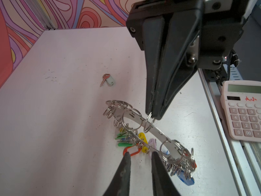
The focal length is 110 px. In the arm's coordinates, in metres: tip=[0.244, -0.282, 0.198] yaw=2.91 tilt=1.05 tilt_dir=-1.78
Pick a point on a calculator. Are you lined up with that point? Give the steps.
Calculator: pixel (251, 112)
Where the gripper would land if lowered vertically: (144, 167)
Error right in the picture ≈ 0.278 m
Error up in the picture ≈ 0.112 m
Picture right, in the arm's axes = (cos(yaw), sin(yaw)) = (cos(2.91), sin(2.91)) = (-0.973, 0.230)
Picture up, in the arm's axes = (-sin(yaw), cos(yaw)) = (-0.230, -0.973)
Move = error right × picture right + error up × picture up = 0.278 × (-0.973, 0.230) + 0.112 × (-0.230, -0.973) = (-0.296, -0.045) m
Goal = tip + move = (0.244, -0.282) + (-0.296, -0.045) = (-0.052, -0.327) m
Length of the move = √((-0.296)² + (-0.045)²) = 0.299 m
Lined up (within 0.02 m)? 0.299 ≥ 0.02, so no
